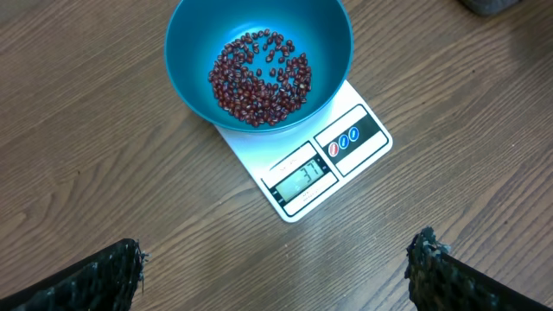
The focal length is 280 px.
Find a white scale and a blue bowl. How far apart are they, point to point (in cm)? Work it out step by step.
White scale: pixel (302, 161), depth ≈ 30.7 cm
Blue bowl: pixel (210, 22), depth ≈ 29.0 cm
Gap in the image plane ≈ 17.4 cm
Depth gap = 30.7 - 29.0 = 1.7 cm
Distance = √(gap in the image plane² + depth gap²) = √(17.4² + 1.7²) = 17.5 cm
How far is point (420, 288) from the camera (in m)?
0.09
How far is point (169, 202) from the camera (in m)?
0.32
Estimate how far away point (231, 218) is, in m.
0.32
